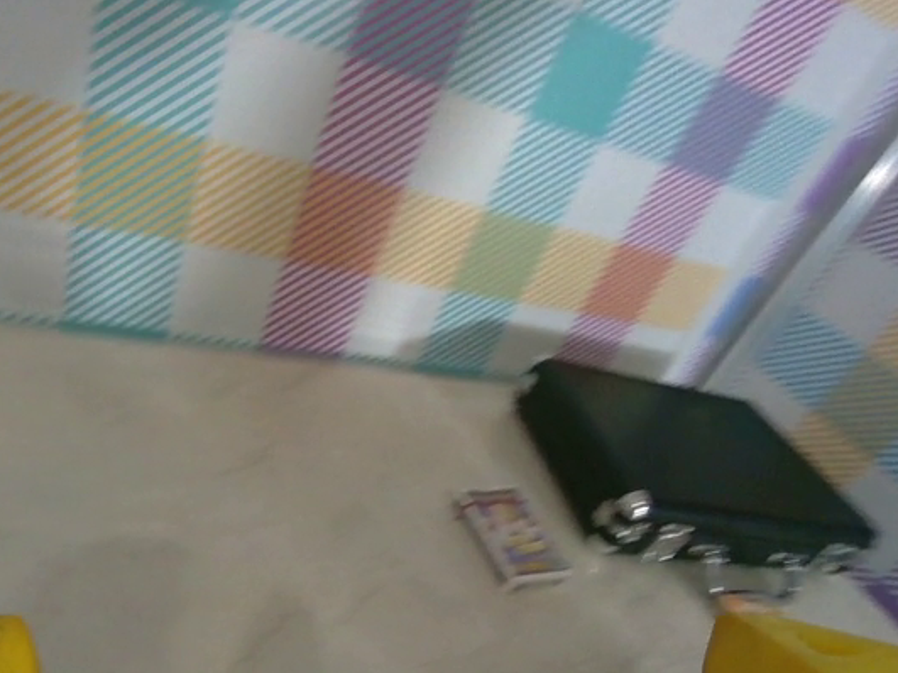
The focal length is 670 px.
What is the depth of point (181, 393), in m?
0.525
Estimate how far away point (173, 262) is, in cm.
56.3
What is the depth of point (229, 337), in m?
0.626
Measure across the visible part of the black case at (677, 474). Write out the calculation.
Real size ≈ 30.5 cm
Edges: (536, 445), (854, 511)
Size in the image = √((854 - 536)² + (511 - 445)²) = 325 px
